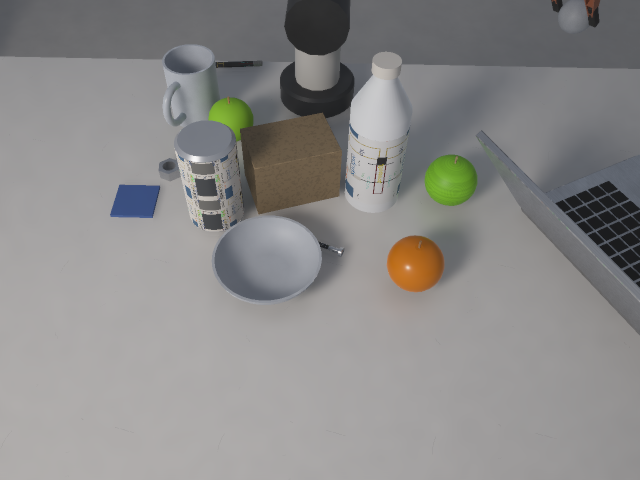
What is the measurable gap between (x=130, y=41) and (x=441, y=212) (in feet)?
5.522

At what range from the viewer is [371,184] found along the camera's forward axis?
0.710m

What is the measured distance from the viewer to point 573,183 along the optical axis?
770mm

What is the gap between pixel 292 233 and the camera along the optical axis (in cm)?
70.3

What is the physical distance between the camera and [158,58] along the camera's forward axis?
2.023 metres

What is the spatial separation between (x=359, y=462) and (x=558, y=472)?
182 mm

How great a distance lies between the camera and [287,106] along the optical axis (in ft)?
2.826

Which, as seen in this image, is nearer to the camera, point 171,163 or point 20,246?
point 20,246

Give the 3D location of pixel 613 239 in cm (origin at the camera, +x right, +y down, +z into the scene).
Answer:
(34.5, -0.1, 71.3)

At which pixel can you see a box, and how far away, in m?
[291, 162], 0.692 m

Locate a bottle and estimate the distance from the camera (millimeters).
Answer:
[378, 137], 654 millimeters

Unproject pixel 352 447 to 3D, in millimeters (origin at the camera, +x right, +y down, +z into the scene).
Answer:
(30, 193, 565)

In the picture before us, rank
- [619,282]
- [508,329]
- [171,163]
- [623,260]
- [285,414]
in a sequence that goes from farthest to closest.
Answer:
[171,163] → [623,260] → [508,329] → [285,414] → [619,282]

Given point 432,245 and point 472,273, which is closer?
point 432,245

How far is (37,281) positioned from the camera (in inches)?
26.61

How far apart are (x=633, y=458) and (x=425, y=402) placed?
19.5cm

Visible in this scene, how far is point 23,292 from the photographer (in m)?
0.666

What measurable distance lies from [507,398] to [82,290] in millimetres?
464

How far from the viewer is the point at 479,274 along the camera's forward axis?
27.26 inches
